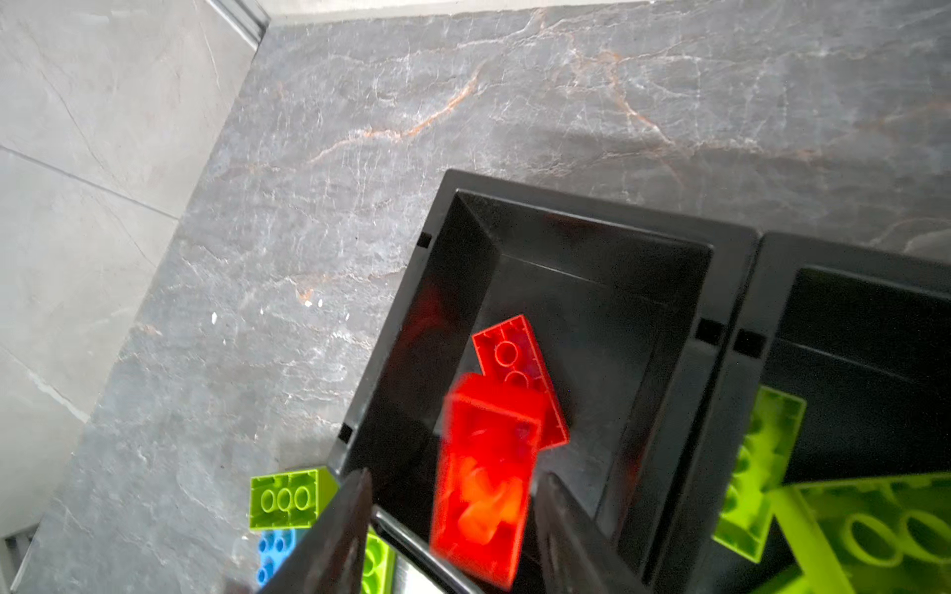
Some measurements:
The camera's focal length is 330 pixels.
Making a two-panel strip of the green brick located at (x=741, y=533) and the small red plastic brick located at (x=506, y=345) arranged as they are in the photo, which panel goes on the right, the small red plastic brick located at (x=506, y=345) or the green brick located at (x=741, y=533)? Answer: the green brick
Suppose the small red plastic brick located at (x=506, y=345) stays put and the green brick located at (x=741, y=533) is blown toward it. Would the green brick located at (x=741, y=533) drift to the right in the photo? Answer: no
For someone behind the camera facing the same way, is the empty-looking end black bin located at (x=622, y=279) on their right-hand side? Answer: yes
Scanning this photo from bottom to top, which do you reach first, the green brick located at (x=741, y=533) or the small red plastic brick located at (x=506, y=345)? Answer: the green brick
